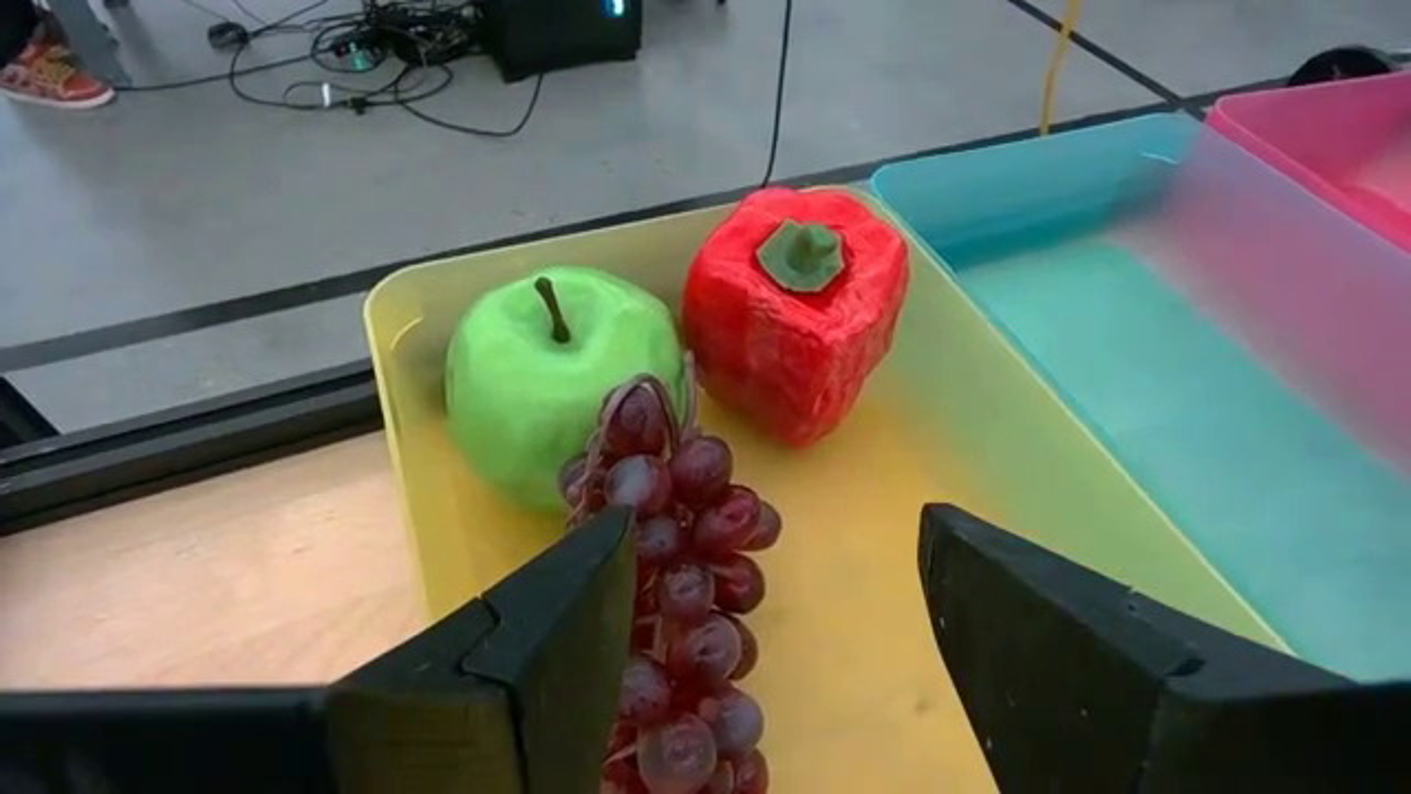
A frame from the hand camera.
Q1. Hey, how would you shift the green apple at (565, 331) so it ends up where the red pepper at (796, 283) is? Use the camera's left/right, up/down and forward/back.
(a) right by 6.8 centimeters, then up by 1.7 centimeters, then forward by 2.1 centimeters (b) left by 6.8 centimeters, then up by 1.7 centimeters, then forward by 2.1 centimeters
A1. (a) right by 6.8 centimeters, then up by 1.7 centimeters, then forward by 2.1 centimeters

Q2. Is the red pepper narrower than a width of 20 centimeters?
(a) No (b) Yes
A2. (b) Yes

